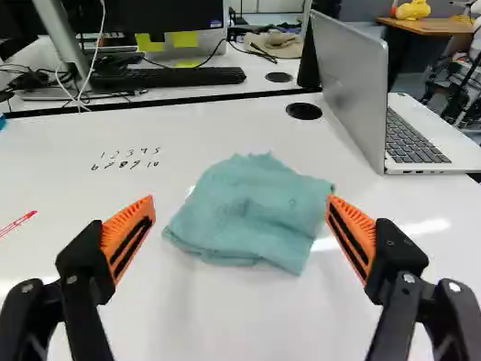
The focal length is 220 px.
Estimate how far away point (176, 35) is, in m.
0.66
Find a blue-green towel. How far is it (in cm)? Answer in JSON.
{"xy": [252, 212], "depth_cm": 26.9}
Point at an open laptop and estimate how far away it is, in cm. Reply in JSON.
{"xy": [417, 144], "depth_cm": 41.3}
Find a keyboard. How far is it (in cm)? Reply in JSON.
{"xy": [169, 77], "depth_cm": 62.8}
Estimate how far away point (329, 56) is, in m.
0.42
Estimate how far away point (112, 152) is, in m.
0.41
